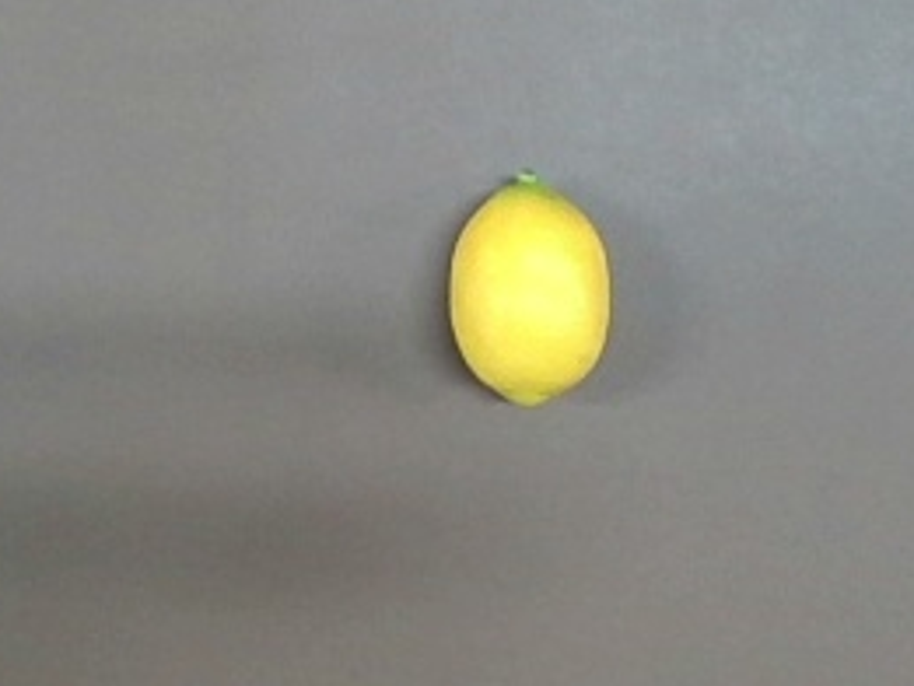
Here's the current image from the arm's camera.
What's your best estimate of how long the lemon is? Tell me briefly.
9.2 cm or so.
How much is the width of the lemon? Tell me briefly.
6.1 cm, roughly.
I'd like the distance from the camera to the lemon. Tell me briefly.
About 51.7 cm from the camera.
